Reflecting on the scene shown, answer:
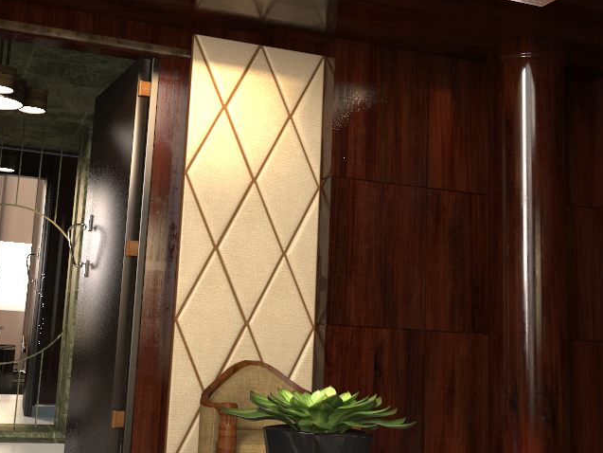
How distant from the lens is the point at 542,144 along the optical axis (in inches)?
138

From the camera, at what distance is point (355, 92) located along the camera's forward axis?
3609 millimetres

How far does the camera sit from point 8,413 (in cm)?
479

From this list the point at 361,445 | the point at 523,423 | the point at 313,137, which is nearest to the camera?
the point at 361,445

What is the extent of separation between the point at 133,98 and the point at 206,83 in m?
0.34

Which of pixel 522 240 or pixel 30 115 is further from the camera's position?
pixel 30 115

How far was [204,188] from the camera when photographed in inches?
133

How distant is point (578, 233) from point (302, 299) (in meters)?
1.38

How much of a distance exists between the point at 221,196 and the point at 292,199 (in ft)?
1.03

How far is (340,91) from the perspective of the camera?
11.7ft

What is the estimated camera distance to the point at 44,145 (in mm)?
5012

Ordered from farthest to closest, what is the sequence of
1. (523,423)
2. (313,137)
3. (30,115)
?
(30,115)
(313,137)
(523,423)

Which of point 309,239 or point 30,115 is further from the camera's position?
point 30,115

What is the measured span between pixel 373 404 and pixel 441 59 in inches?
114

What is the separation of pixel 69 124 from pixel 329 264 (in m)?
2.25

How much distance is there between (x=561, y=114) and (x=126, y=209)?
185 cm

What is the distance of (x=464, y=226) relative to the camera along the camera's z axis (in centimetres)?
376

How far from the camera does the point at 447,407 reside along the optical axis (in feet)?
11.9

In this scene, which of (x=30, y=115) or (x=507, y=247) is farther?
(x=30, y=115)

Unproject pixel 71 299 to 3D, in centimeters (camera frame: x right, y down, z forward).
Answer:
(-136, 43, 489)

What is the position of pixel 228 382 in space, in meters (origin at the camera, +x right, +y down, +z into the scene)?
(-0.28, 0.59, 3.22)

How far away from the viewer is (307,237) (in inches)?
140

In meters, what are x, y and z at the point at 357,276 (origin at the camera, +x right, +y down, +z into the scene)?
(0.23, 0.20, 3.52)
